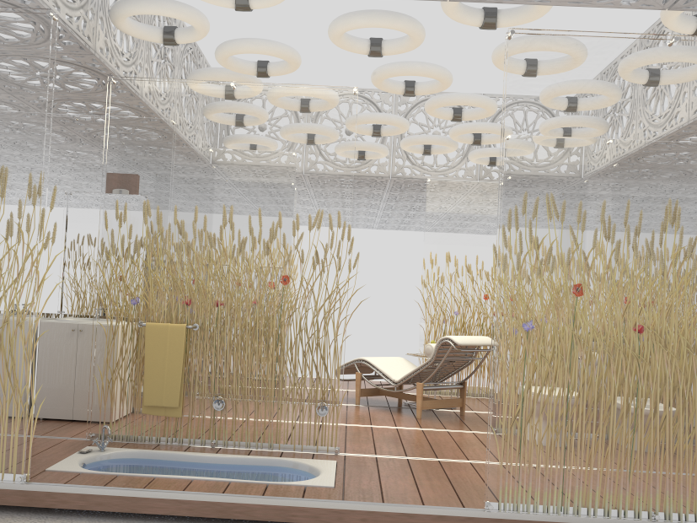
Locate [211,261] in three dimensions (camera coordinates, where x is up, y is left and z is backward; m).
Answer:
(0.00, 0.97, -5.29)

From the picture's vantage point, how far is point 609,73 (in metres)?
4.09

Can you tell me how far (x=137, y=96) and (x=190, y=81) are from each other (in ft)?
1.28

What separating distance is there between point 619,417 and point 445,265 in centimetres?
511

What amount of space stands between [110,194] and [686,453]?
403 cm

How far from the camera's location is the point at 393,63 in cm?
633

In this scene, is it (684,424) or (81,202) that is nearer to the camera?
(684,424)

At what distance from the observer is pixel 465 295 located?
355 inches

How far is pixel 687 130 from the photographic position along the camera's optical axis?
13.3 ft

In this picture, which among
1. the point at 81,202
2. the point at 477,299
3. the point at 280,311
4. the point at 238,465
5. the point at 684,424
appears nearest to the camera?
the point at 684,424

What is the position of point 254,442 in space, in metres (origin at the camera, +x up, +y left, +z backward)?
(-1.27, 0.67, -5.23)

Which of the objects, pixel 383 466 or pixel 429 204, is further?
pixel 429 204

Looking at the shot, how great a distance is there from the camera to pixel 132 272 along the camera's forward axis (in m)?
5.29

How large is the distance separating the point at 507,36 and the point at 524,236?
1.09 meters

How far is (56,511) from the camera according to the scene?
409 centimetres

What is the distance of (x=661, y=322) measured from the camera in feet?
13.2

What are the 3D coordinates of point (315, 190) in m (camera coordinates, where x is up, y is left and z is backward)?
(0.51, 0.23, -5.32)

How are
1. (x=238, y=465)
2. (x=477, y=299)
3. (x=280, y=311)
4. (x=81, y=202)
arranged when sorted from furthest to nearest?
(x=477, y=299)
(x=81, y=202)
(x=280, y=311)
(x=238, y=465)

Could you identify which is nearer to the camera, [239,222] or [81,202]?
[239,222]

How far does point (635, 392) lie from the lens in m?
3.99

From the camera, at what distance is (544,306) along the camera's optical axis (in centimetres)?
402

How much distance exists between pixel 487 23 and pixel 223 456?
341 cm

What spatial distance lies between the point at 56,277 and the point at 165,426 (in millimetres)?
2081
